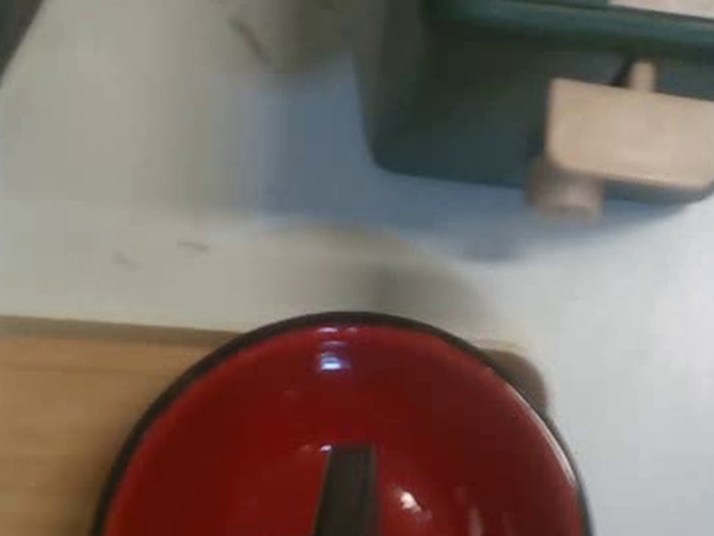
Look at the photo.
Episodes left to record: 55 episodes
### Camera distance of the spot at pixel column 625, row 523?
It's about 0.442 m away.

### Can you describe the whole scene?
The slightly blurry view looks down on a pale surface. A glossy red round vessel with a dark rim is at the bottom, overlapping a light wooden board, and a dark piece reaches up over its red interior. At the upper right is a dark green container with a light wooden piece attached, casting a bluish shadow.

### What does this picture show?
A shiny red bowl-like vessel with a dark rim sits over a wooden board on a pale surface, with a dark green container with a light wooden piece on its side nearby.

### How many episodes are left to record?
There are 55 episodes left to record.

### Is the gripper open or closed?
It can't be told for sure, as only a single dark piece that may be part of the gripper is in view.

